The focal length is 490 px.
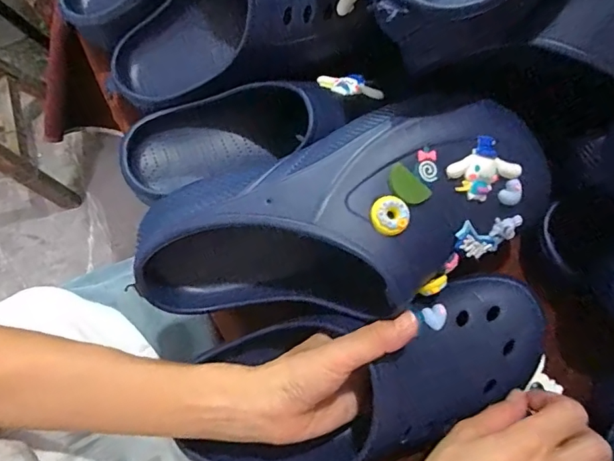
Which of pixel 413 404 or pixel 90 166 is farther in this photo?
pixel 90 166

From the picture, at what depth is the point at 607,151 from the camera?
37.4 cm

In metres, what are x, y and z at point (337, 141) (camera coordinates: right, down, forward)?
(0.021, -0.061, 0.333)

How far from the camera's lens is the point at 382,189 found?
0.31 m

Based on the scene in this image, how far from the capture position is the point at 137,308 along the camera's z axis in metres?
0.51

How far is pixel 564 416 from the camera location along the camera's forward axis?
1.009ft

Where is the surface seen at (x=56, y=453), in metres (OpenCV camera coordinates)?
(-0.195, 0.173, 0.378)

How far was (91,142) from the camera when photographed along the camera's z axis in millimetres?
1105

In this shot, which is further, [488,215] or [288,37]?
[288,37]

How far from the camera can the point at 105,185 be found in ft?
3.62

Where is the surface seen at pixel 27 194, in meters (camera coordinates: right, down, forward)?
(-0.650, -0.084, 1.130)

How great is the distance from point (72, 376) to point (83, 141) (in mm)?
910

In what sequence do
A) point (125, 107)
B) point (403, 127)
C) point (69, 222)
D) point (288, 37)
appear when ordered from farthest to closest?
point (69, 222), point (125, 107), point (288, 37), point (403, 127)

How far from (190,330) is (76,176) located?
2.591 ft

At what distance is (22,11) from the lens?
44.32 inches

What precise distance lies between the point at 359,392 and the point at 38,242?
3.252ft

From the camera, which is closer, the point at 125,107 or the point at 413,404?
the point at 413,404

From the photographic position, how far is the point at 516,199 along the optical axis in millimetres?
349

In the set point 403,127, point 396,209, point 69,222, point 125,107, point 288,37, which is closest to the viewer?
point 396,209

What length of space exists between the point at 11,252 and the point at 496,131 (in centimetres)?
111.0

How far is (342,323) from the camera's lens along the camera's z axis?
1.117 feet

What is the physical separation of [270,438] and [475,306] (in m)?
0.18

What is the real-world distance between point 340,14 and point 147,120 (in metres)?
0.18
